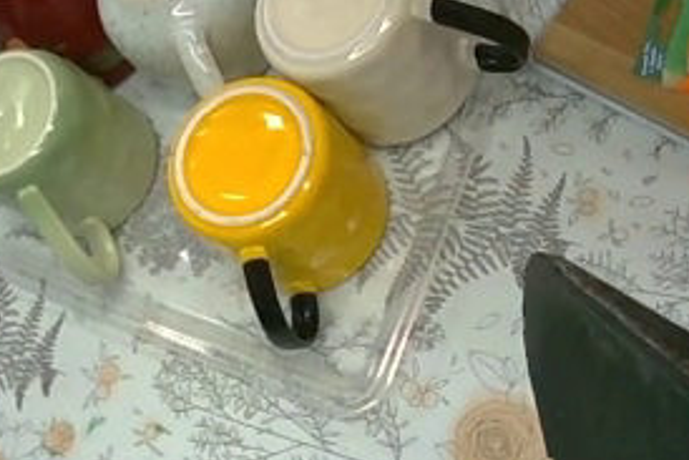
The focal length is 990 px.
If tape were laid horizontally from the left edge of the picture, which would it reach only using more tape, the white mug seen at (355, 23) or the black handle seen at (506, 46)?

the black handle

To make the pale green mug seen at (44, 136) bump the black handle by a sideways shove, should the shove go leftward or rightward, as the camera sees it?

rightward

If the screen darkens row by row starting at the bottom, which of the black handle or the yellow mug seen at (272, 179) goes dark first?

the yellow mug

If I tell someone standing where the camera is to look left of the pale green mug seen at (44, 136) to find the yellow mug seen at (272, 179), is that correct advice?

no

